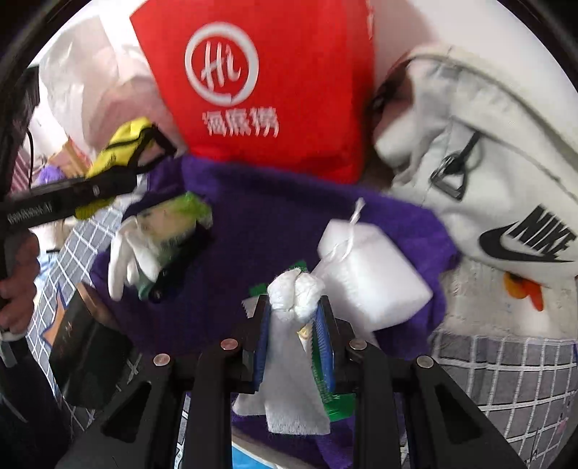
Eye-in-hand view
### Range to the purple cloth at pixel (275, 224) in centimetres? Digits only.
22.2

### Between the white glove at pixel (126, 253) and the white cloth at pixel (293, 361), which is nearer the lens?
white cloth

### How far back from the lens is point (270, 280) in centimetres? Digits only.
19.0

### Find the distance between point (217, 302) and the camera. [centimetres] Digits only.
18.6

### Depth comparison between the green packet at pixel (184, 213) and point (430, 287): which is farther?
green packet at pixel (184, 213)

